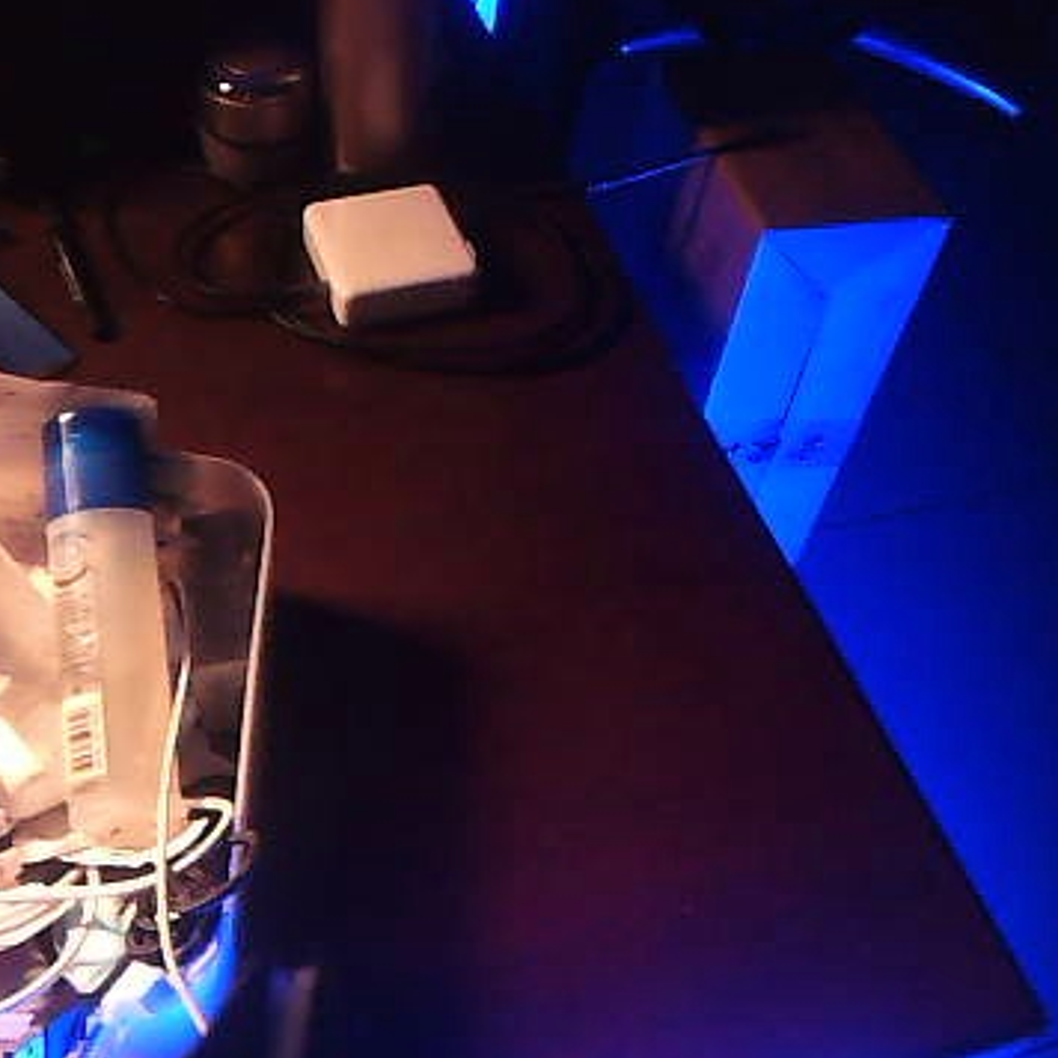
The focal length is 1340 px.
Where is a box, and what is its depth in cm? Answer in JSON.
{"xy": [806, 233], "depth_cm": 75.0}
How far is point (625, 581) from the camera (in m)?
0.620
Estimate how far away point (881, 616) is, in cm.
153.3
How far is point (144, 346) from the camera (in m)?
0.699
